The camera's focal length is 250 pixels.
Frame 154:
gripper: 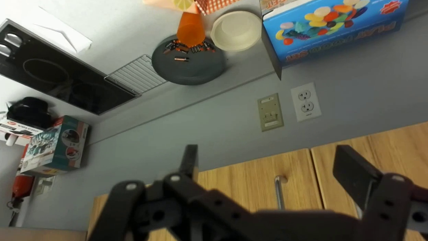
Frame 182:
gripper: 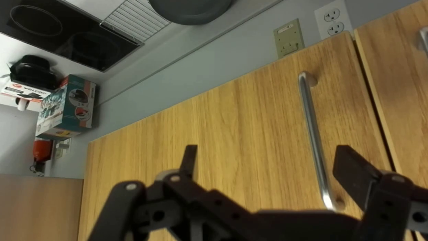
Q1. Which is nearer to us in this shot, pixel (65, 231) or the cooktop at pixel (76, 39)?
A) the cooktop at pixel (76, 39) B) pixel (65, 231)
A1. B) pixel (65, 231)

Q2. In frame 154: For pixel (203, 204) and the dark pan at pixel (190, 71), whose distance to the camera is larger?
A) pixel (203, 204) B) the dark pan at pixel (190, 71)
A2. B) the dark pan at pixel (190, 71)

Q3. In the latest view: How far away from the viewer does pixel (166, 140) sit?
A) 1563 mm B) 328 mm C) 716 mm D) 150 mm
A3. B) 328 mm

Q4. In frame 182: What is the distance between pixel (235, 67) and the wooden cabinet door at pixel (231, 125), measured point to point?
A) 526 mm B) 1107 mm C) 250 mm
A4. A) 526 mm

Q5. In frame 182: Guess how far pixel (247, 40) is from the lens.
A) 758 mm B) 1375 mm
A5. A) 758 mm

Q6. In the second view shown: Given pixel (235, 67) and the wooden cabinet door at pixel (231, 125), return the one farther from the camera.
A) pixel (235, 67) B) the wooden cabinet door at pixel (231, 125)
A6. A) pixel (235, 67)

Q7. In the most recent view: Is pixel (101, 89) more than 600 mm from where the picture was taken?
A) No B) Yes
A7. B) Yes

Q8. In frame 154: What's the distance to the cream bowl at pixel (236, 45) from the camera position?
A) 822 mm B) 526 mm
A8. A) 822 mm

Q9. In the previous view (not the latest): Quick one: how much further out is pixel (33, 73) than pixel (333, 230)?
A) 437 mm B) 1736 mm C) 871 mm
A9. C) 871 mm

